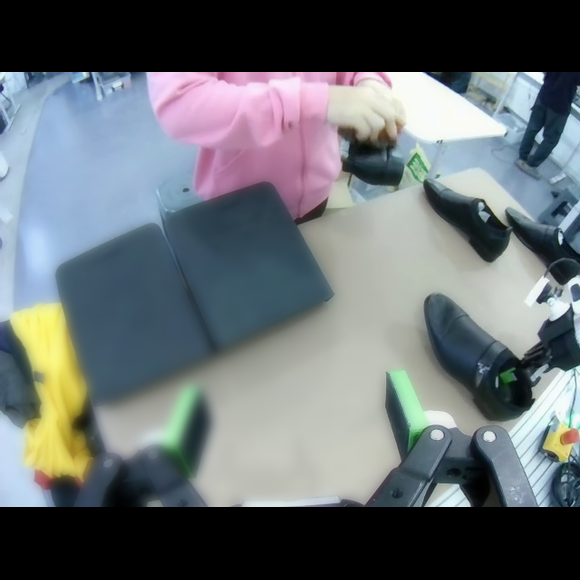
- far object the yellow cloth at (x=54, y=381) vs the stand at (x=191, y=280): the yellow cloth
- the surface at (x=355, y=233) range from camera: 27.7 inches
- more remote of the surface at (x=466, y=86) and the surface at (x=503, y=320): the surface at (x=466, y=86)
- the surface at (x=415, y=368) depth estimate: 21.7 inches
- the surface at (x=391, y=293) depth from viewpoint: 24.8 inches
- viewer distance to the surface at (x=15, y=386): 26.0 inches
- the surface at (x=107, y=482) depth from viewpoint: 3.0 inches
